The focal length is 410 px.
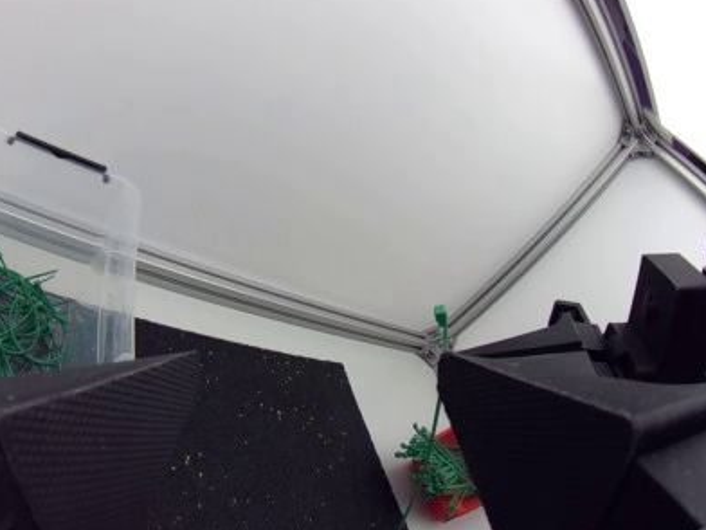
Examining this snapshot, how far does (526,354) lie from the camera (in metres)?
0.19

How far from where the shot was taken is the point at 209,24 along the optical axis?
382 mm

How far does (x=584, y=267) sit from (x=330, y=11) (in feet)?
2.43

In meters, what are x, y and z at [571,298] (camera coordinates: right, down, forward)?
(0.492, 0.077, 0.823)

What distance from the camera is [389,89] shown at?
0.53 m

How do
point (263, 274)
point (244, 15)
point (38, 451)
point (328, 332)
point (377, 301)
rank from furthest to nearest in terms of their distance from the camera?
1. point (377, 301)
2. point (328, 332)
3. point (263, 274)
4. point (244, 15)
5. point (38, 451)

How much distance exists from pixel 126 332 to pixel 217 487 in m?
0.24

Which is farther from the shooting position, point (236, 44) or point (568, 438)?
point (236, 44)

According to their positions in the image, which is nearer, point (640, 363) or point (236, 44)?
point (640, 363)

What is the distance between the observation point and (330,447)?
545mm

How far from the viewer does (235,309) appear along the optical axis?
64.3 cm

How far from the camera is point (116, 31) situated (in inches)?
13.43

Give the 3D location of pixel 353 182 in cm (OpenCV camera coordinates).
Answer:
(0.2, -12.5, 61.8)

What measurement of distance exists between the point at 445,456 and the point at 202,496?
15.22 inches

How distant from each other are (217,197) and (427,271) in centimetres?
46.1

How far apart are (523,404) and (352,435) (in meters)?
0.57

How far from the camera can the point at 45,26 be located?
29.5 centimetres

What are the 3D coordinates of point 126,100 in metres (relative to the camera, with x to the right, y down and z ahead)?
(-0.265, -0.196, 0.403)

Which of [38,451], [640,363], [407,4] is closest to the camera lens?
[38,451]

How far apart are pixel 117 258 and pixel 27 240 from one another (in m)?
0.17

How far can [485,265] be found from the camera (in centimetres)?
90.3

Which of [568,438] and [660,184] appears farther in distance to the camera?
[660,184]

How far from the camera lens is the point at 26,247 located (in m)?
0.35
